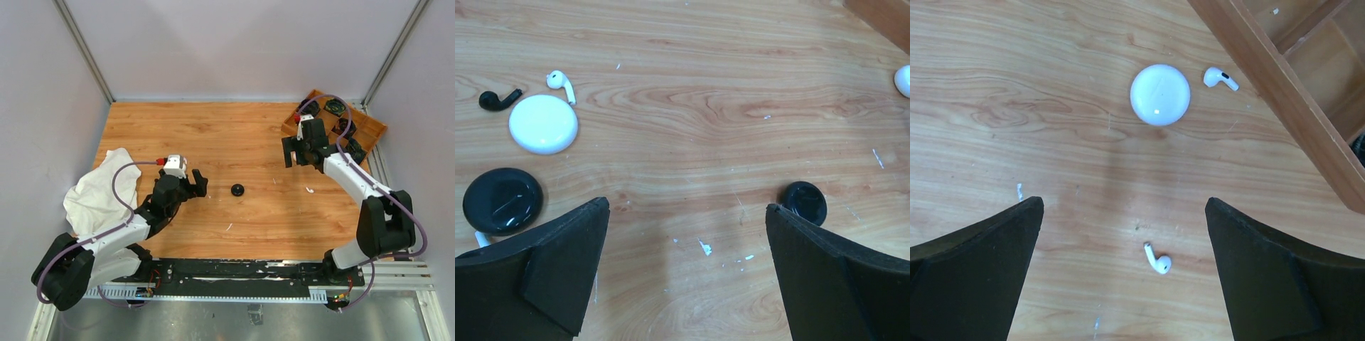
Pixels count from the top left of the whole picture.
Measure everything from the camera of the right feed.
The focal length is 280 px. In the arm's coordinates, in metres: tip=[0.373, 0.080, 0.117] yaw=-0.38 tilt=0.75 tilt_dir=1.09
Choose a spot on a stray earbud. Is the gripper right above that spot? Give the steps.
Stray earbud: pixel (1158, 262)
Where the gripper would land: (1117, 176)
Error right in the image ≈ 0.038 m
Error up in the image ≈ -0.081 m
Image right, in the arm's axes = (cos(yaw), sin(yaw)) = (cos(-0.38), sin(-0.38)) = (0.929, -0.371)
Image up, in the arm's axes = (-sin(yaw), cos(yaw)) = (0.371, 0.929)
Move = error right × image right + error up × image up = 0.038 × (0.929, -0.371) + (-0.081) × (0.371, 0.929) = (0.005, -0.089) m
Goal = tip + move = (0.373, 0.080) + (0.005, -0.089) = (0.378, -0.009) m
Length of the move = √(0.005² + (-0.089)²) = 0.089 m
Lined up (within 0.02 m)? 0.089 ≥ 0.02, so no
